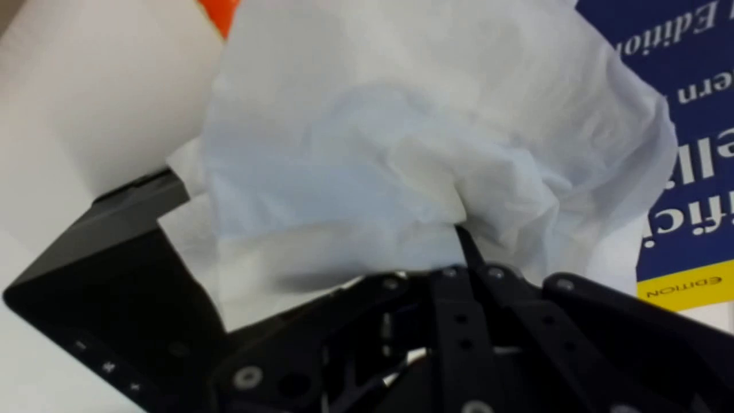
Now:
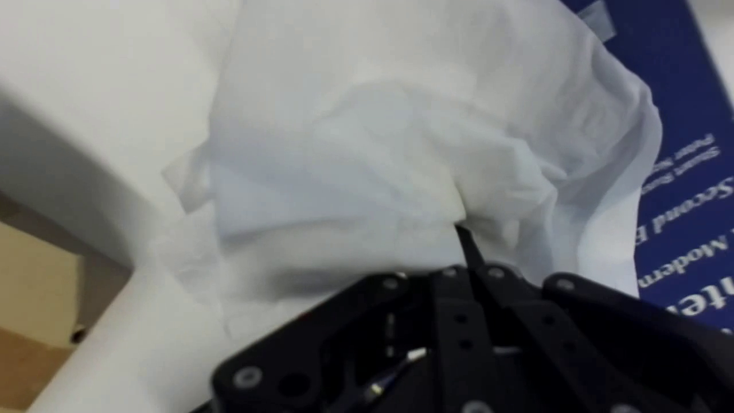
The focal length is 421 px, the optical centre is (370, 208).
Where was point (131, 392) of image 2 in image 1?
[54, 150]
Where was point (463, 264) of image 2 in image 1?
on the gripper
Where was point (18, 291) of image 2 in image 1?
out of view
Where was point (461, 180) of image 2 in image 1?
moved
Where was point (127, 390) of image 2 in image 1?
[49, 146]
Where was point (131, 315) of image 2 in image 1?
[50, 43]
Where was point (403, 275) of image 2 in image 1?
moved
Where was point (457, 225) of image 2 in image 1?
moved
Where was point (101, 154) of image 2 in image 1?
out of view
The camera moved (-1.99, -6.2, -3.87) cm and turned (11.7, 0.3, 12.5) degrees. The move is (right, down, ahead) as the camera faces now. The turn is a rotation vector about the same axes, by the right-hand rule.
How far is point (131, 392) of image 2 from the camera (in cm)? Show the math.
Match in image 1: (54, 150)
Lens distortion: small
Corrected for the turn = (54, 150) rotated by (-11.7, -0.3, -12.5) degrees = (52, 307)
Parallax in y = 307 − 392 = -85 px
Pixels from centre = 307 − 208 = 99 px
Depth = (focal length × move down − pixels from centre × move ahead) ÷ parallax = (421 × (-6.2) − 99 × (-3.87)) ÷ (-85) = (-2610.2 − (-383.13)) ÷ (-85) = -2227.07 ÷ (-85) = 26.2 cm
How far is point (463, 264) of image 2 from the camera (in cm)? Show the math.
Match in image 1: it moves with the camera, so can't triangulate
Estimated depth ≈ 13.5 cm
